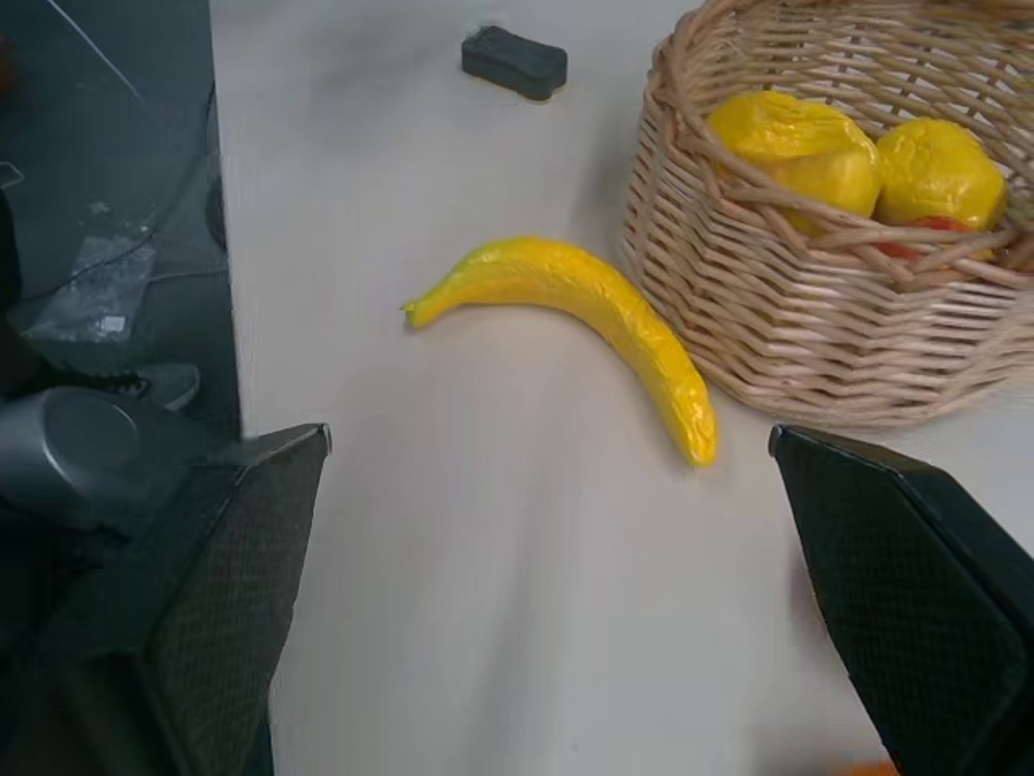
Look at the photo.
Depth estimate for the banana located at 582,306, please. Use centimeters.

The depth is 29.2cm.

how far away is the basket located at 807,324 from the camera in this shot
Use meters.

About 0.239m from the camera.

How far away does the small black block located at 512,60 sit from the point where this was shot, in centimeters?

That's 43.0cm.

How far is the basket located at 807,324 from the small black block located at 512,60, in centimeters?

roughly 29.5cm

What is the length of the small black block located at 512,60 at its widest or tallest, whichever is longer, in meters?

Roughly 0.075m at its longest.

